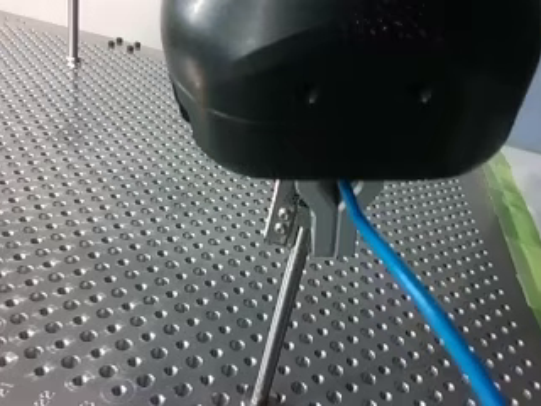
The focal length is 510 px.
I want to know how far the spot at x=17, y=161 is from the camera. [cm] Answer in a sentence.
I'd say 44.5 centimetres.
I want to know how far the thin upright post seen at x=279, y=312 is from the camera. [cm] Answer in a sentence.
I'd say 23.2 centimetres.
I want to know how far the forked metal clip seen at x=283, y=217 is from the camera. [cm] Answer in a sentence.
I'd say 20.8 centimetres.
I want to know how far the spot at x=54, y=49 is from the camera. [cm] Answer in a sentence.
I'd say 73.2 centimetres.
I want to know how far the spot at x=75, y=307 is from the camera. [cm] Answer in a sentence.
I'd say 31.1 centimetres.
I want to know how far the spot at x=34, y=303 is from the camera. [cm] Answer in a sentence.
I'd say 30.3 centimetres.
